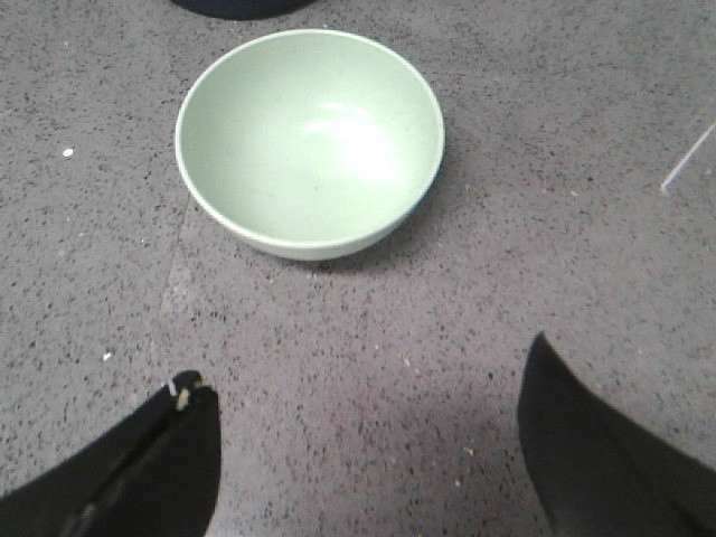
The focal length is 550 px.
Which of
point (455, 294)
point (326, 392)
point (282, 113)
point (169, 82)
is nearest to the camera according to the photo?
point (326, 392)

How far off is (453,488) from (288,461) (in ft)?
0.25

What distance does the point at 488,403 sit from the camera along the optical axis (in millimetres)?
269

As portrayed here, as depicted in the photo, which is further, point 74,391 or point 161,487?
point 74,391

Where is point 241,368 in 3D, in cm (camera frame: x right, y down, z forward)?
(-6.1, 5.6, 27.7)

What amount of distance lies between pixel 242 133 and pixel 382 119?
3.24 inches

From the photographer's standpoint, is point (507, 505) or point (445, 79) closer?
point (507, 505)

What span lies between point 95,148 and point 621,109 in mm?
332

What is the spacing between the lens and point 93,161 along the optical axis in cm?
33.6

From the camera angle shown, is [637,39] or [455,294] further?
[637,39]

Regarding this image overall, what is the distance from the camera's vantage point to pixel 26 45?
384mm

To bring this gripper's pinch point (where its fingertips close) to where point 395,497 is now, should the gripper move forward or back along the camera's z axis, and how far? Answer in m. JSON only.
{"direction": "forward", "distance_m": 0.133}

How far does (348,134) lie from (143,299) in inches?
5.97

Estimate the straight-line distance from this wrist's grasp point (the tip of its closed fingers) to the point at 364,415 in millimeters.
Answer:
156

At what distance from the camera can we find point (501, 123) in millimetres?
349

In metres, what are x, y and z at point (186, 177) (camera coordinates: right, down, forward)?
(-0.083, -0.038, 0.260)

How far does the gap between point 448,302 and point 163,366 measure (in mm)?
150

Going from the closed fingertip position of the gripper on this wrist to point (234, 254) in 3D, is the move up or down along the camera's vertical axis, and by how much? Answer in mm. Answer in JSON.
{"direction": "up", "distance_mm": 33}

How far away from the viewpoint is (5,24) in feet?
1.30

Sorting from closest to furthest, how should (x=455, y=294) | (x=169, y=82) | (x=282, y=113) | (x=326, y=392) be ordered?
(x=326, y=392), (x=455, y=294), (x=282, y=113), (x=169, y=82)

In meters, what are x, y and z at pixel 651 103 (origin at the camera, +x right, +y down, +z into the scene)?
(0.186, -0.099, 0.355)

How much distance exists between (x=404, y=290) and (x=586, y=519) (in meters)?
0.21

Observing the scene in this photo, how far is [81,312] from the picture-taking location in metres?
0.29

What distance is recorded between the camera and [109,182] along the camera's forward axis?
0.33m

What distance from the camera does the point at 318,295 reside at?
29.5cm

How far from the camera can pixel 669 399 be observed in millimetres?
270

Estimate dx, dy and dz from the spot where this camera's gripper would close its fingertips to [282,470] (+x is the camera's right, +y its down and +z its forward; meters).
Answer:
(-0.038, 0.067, 0.138)
